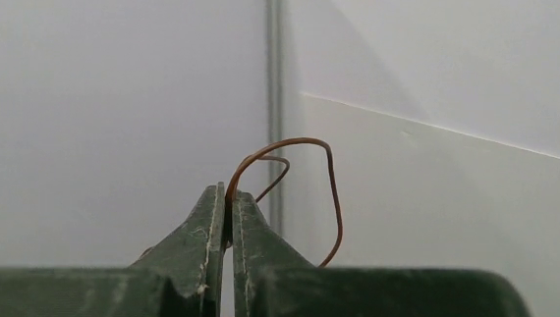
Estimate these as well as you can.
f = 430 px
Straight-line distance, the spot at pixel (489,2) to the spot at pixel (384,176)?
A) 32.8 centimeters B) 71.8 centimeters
A

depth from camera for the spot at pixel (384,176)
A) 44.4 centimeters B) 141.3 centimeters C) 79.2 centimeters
C

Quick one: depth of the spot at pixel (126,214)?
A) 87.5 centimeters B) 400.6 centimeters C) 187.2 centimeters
A

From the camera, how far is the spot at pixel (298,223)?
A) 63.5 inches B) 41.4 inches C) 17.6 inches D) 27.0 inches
B

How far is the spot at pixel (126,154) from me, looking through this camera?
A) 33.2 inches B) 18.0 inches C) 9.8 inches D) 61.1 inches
A

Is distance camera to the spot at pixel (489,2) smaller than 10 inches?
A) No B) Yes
A

